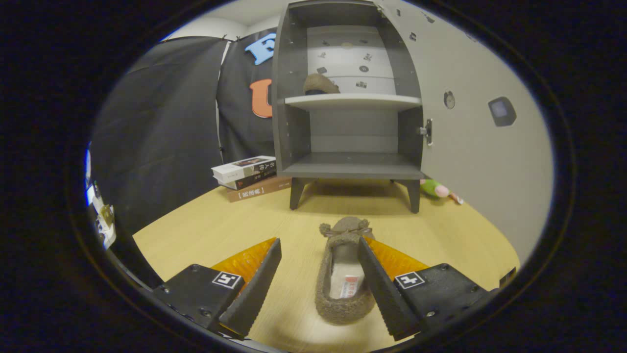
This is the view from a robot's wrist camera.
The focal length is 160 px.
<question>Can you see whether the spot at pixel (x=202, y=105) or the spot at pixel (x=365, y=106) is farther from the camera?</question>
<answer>spot at pixel (x=202, y=105)</answer>
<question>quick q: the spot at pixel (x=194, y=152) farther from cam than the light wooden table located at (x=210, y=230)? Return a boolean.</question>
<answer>True</answer>
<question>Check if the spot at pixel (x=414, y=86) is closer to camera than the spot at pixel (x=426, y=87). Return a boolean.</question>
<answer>False</answer>
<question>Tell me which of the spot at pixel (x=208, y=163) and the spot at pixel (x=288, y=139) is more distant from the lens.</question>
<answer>spot at pixel (x=208, y=163)</answer>
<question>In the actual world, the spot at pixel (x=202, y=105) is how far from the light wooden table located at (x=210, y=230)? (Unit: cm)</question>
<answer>93</answer>
